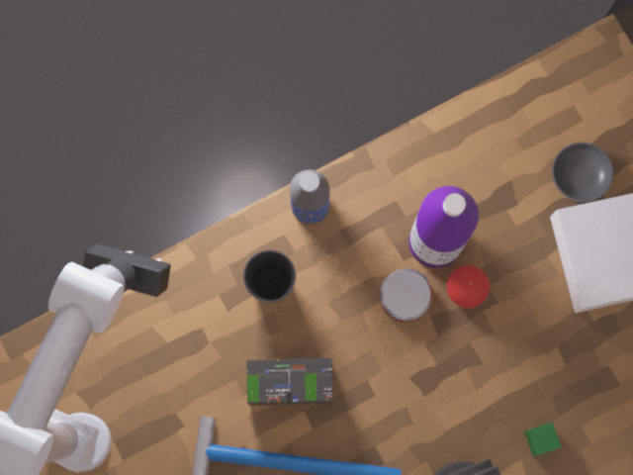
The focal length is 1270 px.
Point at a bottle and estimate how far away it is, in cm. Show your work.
Pixel: (443, 227)
Opposite edges: (417, 214), (468, 239)
Size in the image = sqrt((468 - 417)**2 + (239 - 214)**2) = 57 px
True size ~ 8.3 cm
Distance = focal length * true size / size in the image = 1270 * 8.3 / 57 = 184.9 cm
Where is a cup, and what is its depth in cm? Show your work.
Pixel: (269, 276)
Opposite edges: (243, 276), (295, 276)
Size in the image = 295 - 243 = 52 px
True size ~ 8.4 cm
Distance = focal length * true size / size in the image = 1270 * 8.4 / 52 = 205.2 cm
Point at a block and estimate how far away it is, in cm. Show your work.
Pixel: (542, 438)
Opposite edges: (528, 443), (556, 434)
Size in the image = sqrt((556 - 528)**2 + (443 - 434)**2) = 29 px
True size ~ 4.7 cm
Distance = focal length * true size / size in the image = 1270 * 4.7 / 29 = 205.8 cm
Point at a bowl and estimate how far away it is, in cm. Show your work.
Pixel: (583, 172)
Opposite edges: (552, 172), (612, 172)
Size in the image = 612 - 552 = 60 px
True size ~ 10.0 cm
Distance = focal length * true size / size in the image = 1270 * 10.0 / 60 = 211.7 cm
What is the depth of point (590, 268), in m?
2.054
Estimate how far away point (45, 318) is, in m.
2.099
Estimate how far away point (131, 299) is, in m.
2.105
